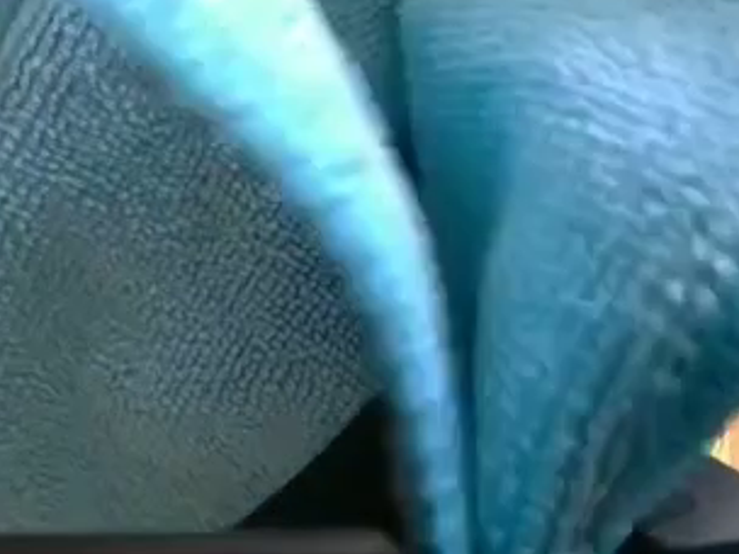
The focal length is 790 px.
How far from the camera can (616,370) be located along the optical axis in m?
0.066

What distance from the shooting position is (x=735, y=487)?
6.5cm

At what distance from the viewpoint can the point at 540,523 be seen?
6.6 cm

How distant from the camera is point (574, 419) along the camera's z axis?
0.219 feet

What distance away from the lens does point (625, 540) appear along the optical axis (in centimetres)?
6.1

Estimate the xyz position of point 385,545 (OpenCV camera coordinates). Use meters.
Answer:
(0.001, 0.012, 0.036)

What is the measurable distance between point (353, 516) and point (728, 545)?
0.087 feet

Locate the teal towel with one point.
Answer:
(448,450)

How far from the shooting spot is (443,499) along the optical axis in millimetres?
64

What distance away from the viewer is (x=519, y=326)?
7.3 cm

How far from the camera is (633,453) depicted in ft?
0.226

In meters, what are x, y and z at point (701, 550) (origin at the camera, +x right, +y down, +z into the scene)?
(0.022, 0.018, 0.052)
